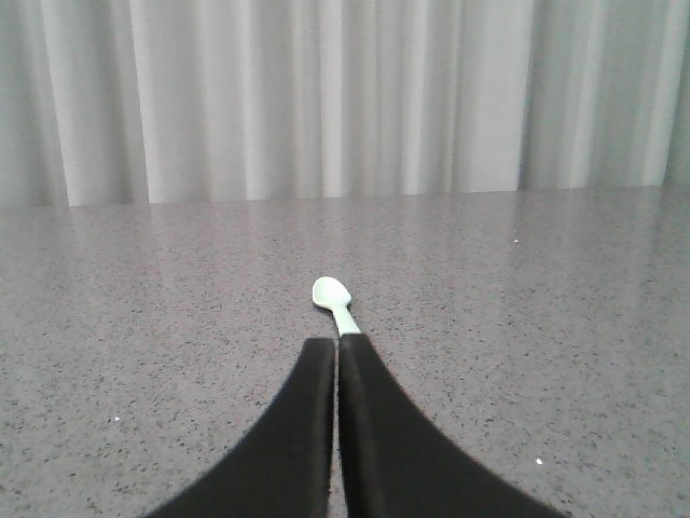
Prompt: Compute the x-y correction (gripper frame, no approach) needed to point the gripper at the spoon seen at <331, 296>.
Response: Move the gripper 0.1 in to the right and 5.5 in down.

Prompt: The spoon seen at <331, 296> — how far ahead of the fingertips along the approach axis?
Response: That'd be 11.6 in.

